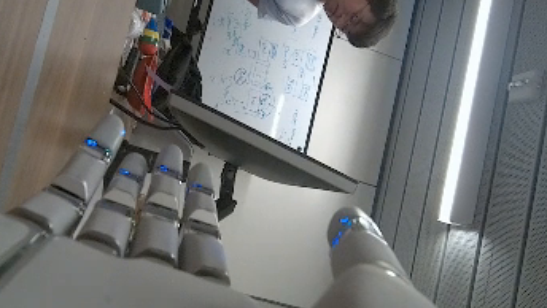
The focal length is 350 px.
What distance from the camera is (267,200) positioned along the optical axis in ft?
7.72

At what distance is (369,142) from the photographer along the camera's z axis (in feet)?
8.13

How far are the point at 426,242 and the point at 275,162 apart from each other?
162.7 centimetres

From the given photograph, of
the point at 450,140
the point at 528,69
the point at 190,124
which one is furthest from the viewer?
the point at 450,140

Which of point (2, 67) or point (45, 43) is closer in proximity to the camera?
point (2, 67)

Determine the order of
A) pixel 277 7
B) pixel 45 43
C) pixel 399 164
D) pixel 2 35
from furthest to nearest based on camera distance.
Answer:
pixel 399 164 → pixel 277 7 → pixel 45 43 → pixel 2 35

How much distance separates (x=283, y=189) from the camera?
2385 mm

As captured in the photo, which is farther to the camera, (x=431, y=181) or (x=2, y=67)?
(x=431, y=181)

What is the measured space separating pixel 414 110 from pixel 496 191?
755 millimetres

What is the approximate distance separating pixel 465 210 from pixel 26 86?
1895mm

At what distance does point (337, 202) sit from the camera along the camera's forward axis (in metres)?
2.46

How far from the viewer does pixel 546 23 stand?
5.601 feet

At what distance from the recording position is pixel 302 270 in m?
2.37

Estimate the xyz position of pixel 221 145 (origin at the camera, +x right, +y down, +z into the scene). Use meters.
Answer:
(-0.099, -0.013, 0.646)

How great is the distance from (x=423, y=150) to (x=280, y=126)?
2.724 ft

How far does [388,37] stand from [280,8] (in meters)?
1.24

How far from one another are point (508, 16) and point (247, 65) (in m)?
1.26

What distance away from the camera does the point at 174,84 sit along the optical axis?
1480 millimetres

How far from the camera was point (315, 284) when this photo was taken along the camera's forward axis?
2.38 m

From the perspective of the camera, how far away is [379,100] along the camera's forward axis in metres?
2.48

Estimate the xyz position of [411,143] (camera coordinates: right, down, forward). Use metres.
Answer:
(0.814, -0.048, 2.301)

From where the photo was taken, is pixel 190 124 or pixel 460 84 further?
pixel 460 84

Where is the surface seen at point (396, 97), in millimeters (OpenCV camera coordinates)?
(795, -337, 2517)
